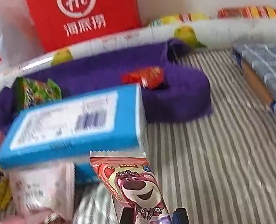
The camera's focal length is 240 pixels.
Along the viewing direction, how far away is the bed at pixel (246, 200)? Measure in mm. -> 176 mm
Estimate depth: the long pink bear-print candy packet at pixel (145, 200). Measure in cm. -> 11.2 cm
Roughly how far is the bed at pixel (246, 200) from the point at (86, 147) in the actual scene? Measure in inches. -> 5.8 in
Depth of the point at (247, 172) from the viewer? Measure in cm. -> 20.1 cm
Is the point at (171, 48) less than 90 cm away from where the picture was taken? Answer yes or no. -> yes
